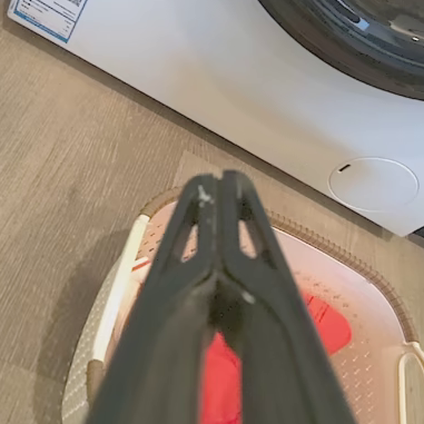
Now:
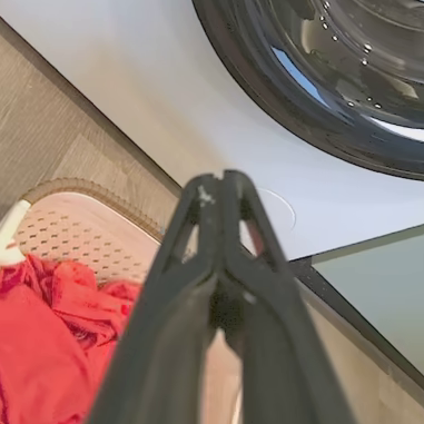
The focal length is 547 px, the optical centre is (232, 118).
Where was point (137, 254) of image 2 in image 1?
hidden
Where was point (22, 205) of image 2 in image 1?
[139, 224]
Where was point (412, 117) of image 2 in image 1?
out of view
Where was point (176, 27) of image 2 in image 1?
[244, 22]
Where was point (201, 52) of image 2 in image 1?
[276, 39]
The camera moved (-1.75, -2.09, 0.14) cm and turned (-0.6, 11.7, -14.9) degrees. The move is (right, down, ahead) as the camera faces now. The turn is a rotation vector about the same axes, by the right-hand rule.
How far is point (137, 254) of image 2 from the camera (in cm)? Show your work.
Same point in image 1: hidden, so can't triangulate
Depth by eye ≈ 51.4 cm
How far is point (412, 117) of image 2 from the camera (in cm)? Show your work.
Same point in image 1: out of view, so can't triangulate
Depth by eye ≈ 52.4 cm
